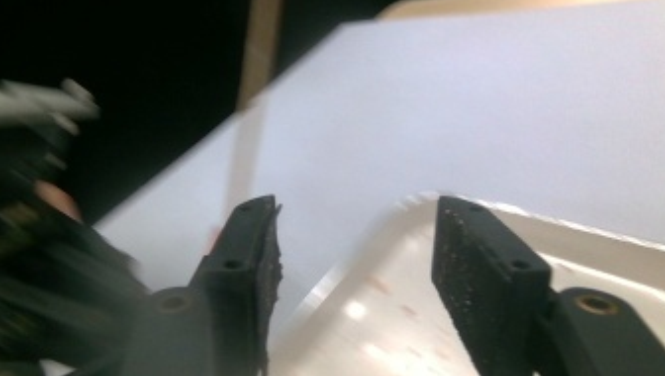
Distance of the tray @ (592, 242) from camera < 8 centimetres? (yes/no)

No.

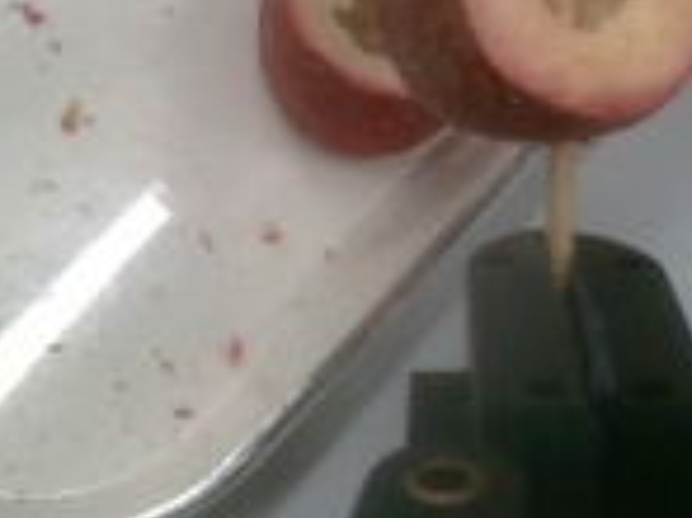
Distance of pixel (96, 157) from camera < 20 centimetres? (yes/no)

Yes.

